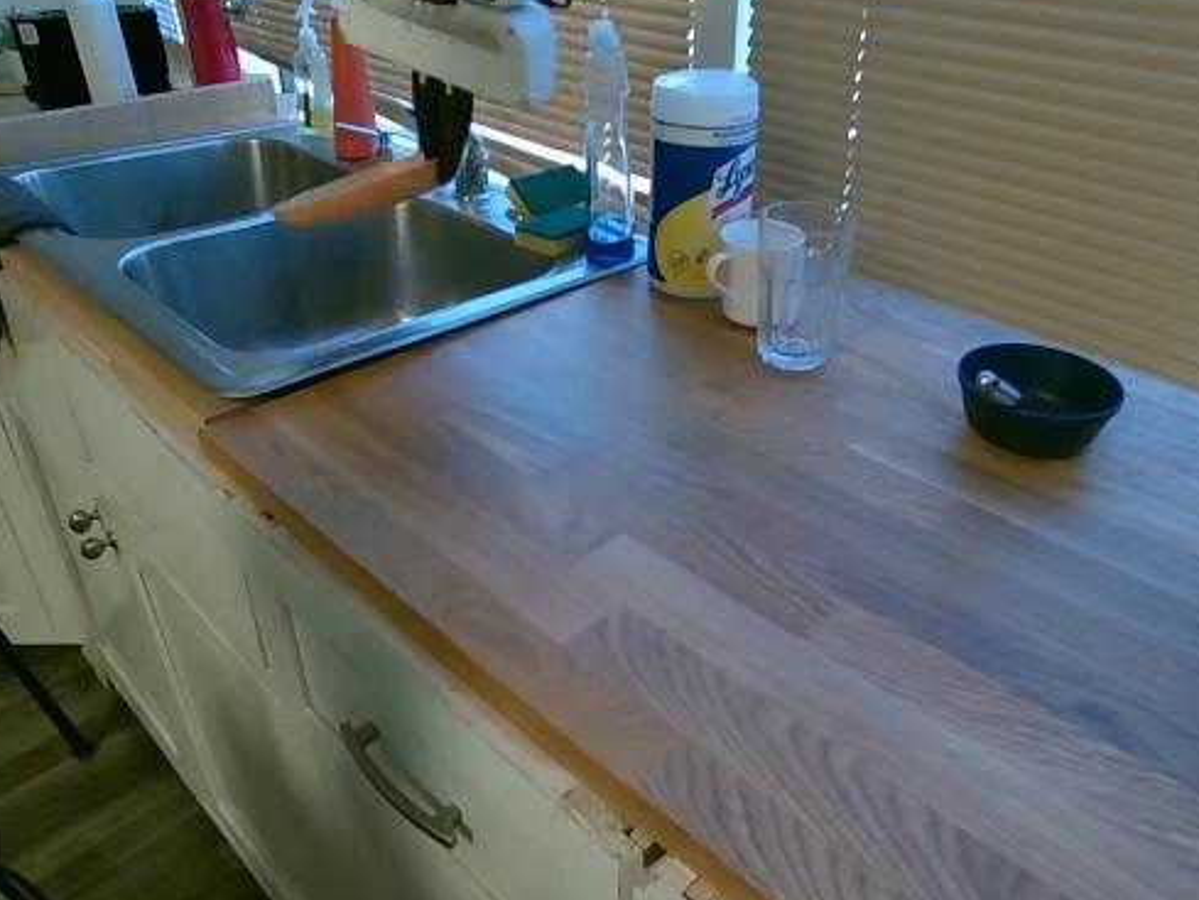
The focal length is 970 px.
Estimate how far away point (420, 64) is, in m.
0.788
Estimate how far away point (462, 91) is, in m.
0.788
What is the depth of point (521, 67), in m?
0.734
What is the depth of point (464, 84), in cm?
78.5
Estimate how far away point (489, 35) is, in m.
0.741
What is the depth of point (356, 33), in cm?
80.5
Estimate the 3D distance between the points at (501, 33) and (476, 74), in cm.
4.2
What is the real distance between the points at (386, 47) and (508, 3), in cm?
14.9
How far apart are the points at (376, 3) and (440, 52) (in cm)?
6.9
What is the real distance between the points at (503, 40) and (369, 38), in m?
0.139
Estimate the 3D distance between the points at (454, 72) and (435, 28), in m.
0.035
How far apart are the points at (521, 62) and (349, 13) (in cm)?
17.7
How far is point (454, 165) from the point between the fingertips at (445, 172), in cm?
1.5
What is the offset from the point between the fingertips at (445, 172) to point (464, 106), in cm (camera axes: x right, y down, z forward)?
2.6, -4.1, -5.1
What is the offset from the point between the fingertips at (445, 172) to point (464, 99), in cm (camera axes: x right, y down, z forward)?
2.7, -4.5, -5.8
